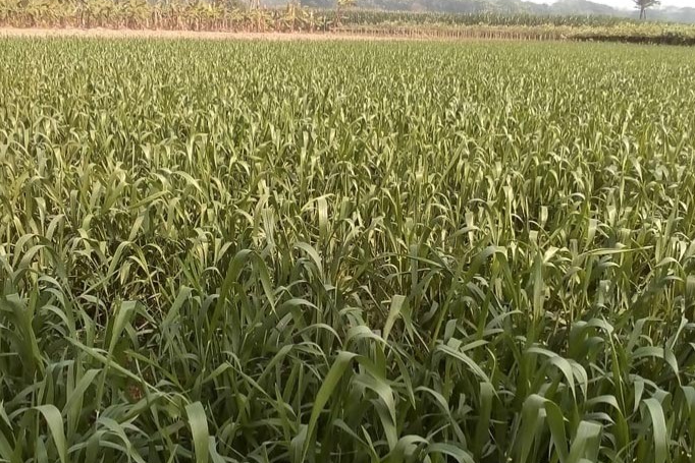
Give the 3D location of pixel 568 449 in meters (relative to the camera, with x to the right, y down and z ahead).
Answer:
(0.52, 0.51, 1.40)

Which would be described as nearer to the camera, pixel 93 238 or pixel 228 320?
pixel 228 320

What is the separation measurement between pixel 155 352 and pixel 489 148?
3230 millimetres

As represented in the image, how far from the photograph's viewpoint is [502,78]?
10701mm

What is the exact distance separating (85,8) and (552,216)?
44990mm

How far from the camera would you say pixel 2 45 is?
607 inches

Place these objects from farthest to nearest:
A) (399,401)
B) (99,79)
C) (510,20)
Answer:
(510,20) → (99,79) → (399,401)

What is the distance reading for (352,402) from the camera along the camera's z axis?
156cm

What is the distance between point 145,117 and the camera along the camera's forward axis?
6.01 m

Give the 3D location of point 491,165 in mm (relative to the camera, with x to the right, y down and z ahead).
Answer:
(1033, -472, 4377)

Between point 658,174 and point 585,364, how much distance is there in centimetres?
276

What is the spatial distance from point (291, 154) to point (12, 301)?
3359 millimetres

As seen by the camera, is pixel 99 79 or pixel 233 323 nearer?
pixel 233 323

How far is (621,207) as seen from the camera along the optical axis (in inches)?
140

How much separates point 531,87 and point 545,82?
103 centimetres

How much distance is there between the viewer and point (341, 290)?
2.54 metres

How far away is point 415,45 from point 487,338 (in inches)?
1041

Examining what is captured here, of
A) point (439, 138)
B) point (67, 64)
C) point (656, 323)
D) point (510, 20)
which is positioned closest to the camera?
point (656, 323)

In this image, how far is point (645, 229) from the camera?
2.94m

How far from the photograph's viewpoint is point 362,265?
99.1 inches

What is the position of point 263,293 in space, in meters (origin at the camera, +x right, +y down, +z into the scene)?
(-0.34, 0.26, 2.50)

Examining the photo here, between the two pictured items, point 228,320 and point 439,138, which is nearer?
point 228,320

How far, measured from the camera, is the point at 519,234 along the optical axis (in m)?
3.53
